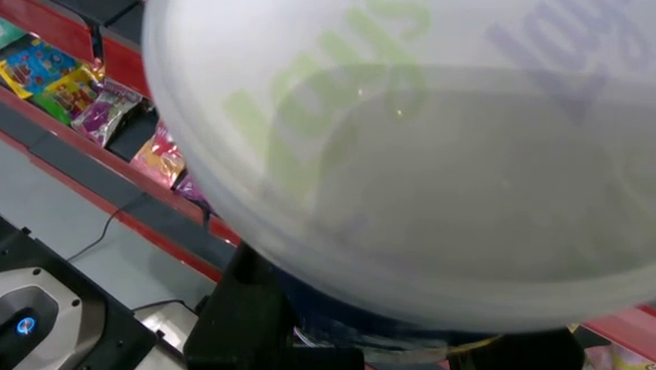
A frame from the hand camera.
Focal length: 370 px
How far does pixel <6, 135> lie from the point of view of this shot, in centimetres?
approx. 125.3 cm
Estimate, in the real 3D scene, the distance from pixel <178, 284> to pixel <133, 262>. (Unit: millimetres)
approx. 164 mm
